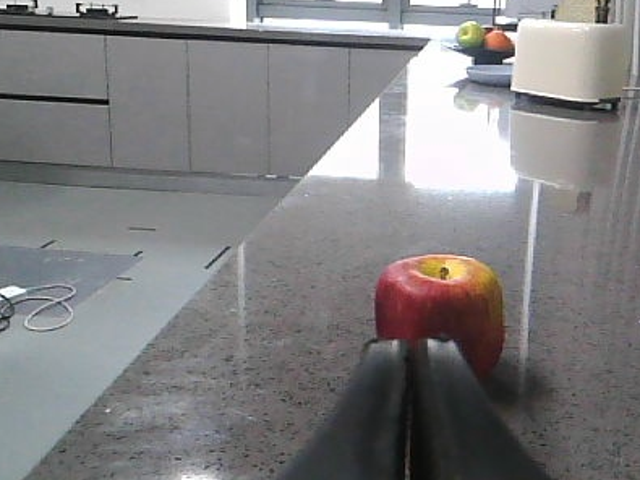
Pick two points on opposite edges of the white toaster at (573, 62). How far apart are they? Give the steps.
Real span ≈ 23.8 cm
Edge pixels: (512, 59), (627, 65)
Span in the image = √((627 − 512)² + (65 − 59)²) = 115 px
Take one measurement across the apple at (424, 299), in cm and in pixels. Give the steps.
Real span ≈ 7.3 cm
Edge pixels: (376, 284), (504, 326)
Span in the image = √((504 − 376)² + (326 − 284)²) = 135 px
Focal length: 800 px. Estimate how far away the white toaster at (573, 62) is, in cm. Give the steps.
Distance = focal length × real span ÷ span in the image = 800 × 23.8 ÷ 115 = 165.6 cm
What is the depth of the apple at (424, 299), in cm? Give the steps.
Distance = focal length × real span ÷ span in the image = 800 × 7.3 ÷ 135 = 43.3 cm
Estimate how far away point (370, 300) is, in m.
0.548
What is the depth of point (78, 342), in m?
2.431
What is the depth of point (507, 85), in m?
1.915
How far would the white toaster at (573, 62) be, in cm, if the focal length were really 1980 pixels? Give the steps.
Distance = focal length × real span ÷ span in the image = 1980 × 23.8 ÷ 115 = 409.8 cm
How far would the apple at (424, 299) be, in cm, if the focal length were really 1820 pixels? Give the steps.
Distance = focal length × real span ÷ span in the image = 1820 × 7.3 ÷ 135 = 98.4 cm
